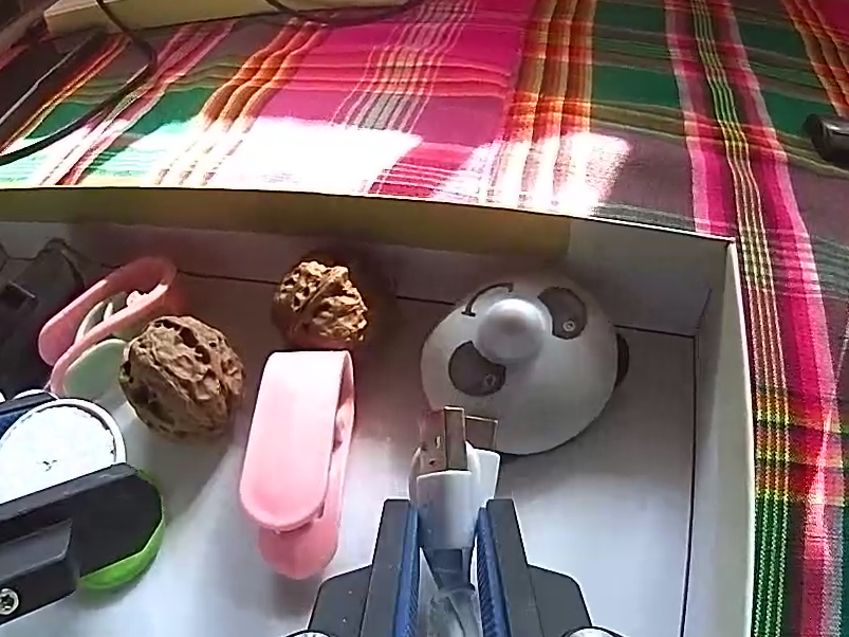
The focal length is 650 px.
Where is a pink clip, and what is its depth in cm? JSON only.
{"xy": [306, 399], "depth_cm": 13.2}
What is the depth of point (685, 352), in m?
0.157
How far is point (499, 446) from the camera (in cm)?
14.1
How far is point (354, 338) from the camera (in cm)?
15.0
